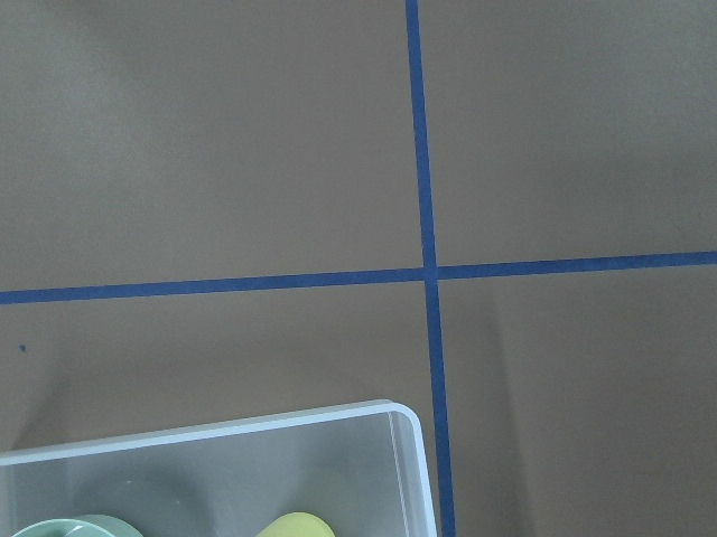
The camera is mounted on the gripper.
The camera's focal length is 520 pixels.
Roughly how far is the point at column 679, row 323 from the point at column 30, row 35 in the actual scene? 56.2 centimeters.
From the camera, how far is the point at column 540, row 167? 39.9 centimeters.
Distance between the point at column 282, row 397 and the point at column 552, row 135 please 28.6 centimeters.
